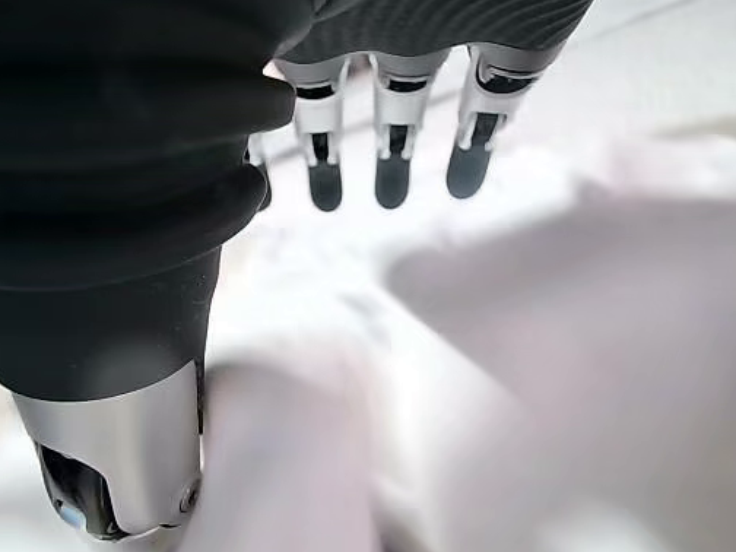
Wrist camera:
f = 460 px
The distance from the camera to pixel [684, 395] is 13 cm.
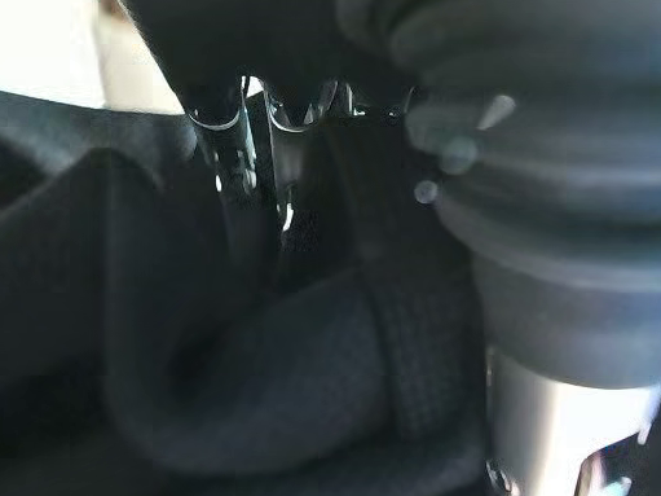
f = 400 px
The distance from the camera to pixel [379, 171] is 7 cm.
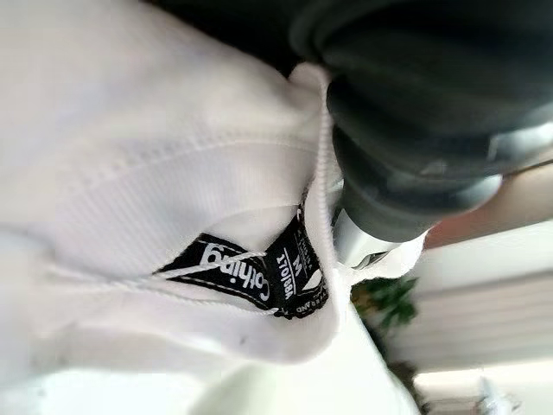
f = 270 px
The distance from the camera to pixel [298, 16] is 6 cm.
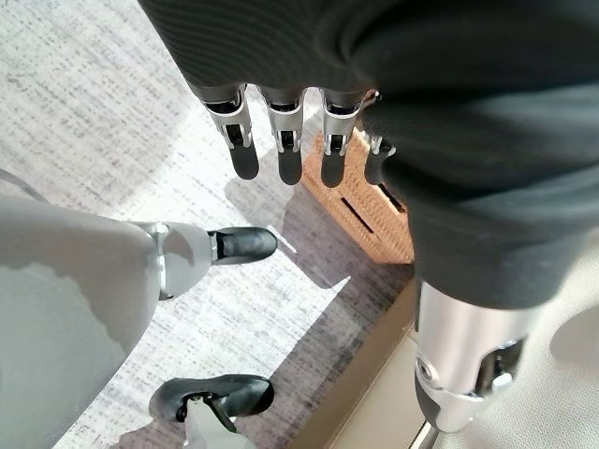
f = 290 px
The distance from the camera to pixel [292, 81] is 8 cm.
